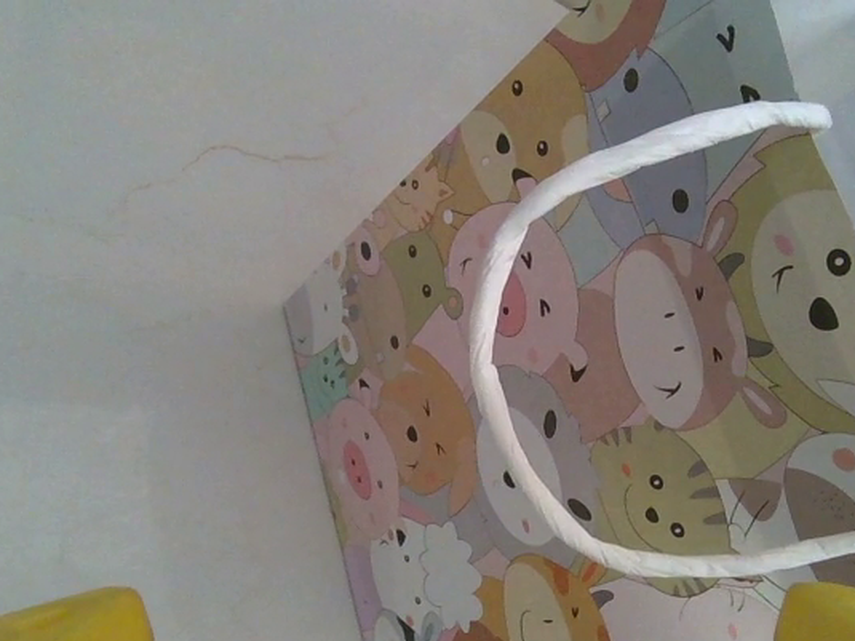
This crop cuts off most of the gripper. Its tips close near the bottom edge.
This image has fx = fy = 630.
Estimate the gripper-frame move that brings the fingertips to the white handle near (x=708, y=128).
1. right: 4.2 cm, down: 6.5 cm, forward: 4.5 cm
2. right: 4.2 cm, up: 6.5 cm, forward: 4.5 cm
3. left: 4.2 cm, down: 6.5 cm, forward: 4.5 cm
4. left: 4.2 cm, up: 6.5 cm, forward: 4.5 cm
2.

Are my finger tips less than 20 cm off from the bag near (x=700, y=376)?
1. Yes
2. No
1.

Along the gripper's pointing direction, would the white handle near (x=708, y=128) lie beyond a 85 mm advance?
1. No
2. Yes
1.

